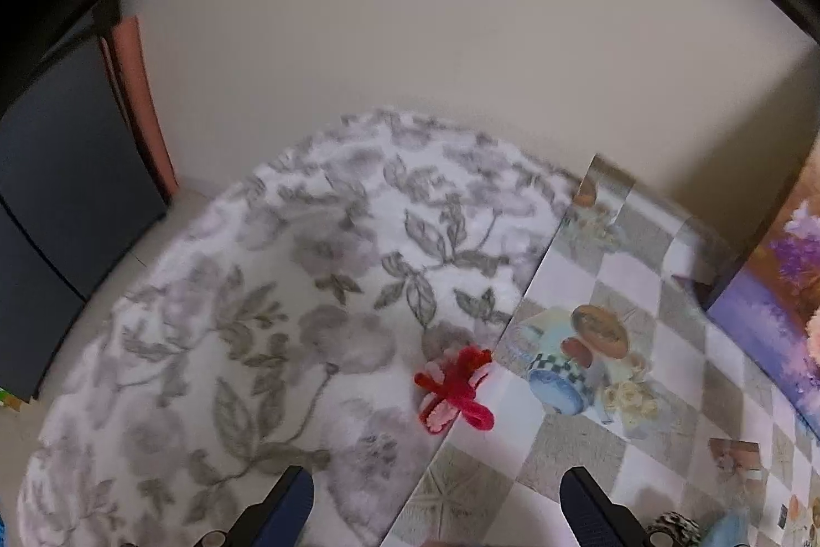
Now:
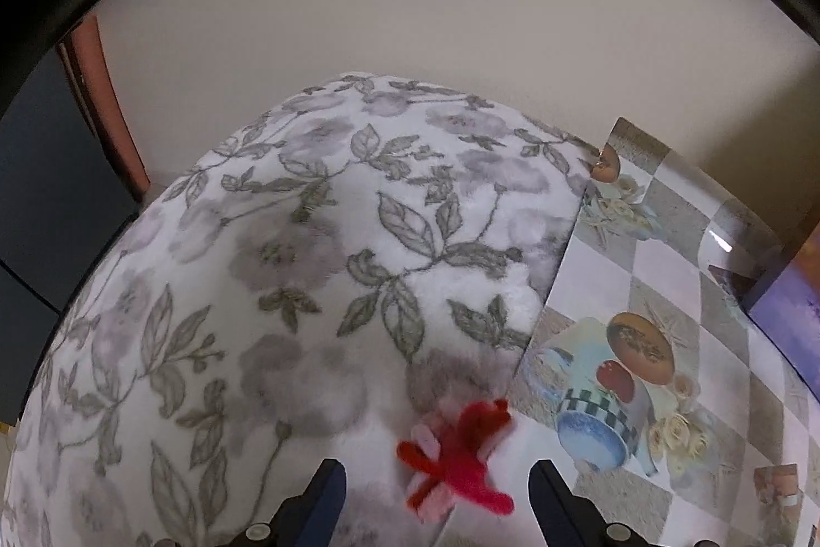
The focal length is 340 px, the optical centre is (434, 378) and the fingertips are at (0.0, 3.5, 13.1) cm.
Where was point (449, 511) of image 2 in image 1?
[448, 428]
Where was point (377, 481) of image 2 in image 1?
[397, 406]
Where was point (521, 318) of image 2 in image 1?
[505, 303]
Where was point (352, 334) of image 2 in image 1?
[384, 308]
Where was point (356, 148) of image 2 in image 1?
[388, 175]
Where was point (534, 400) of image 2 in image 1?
[512, 359]
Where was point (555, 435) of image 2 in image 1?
[527, 384]
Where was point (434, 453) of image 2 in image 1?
[440, 379]
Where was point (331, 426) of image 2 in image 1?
[367, 366]
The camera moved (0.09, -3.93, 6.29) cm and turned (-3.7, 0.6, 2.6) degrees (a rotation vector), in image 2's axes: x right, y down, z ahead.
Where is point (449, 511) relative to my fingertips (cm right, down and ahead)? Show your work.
Match in image 1: (448, 428)
Lens distortion: small
Without the rotation = (448, 428) rotated by (3.7, -0.6, -2.6) degrees = (446, 405)
Parallax in y = 405 - 511 = -106 px
Pixels from centre = 405 - 378 = 27 px
Depth = (focal length × move down - pixels from centre × move ahead) / parallax = (340 × (-3.93) - 27 × 6.29) / (-106) = (-1336.2 - 169.83) / (-106) = -1506.03 / (-106) = 14.2 cm
Right of the camera ≈ 0.7 cm
Down from the camera ≈ 5.9 cm
From the fingertips = (right, down, depth) - fingertips = (0.7, 5.9, 14.2) - (0.0, 3.5, 13.1) = (0.7, 2.4, 1.1) cm
Would closing now pinch that exact spot? no
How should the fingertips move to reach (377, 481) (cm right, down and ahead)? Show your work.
Match in image 1: (397, 406)
Lens distortion: small
Without the rotation = (397, 406) rotated by (3.7, -0.6, -2.6) degrees = (394, 386)
Parallax in y = 386 - 481 = -95 px
Pixels from centre = 386 - 378 = 8 px
Depth = (focal length × move down - pixels from centre × move ahead) / parallax = (340 × (-3.93) - 8 × 6.29) / (-95) = (-1336.2 - 50.32) / (-95) = -1386.52 / (-95) = 14.6 cm
Right of the camera ≈ -2.6 cm
Down from the camera ≈ 4.6 cm
From the fingertips = (right, down, depth) - fingertips = (-2.6, 4.6, 14.6) - (0.0, 3.5, 13.1) = (-2.6, 1.1, 1.5) cm
Would closing now pinch that exact spot? maybe
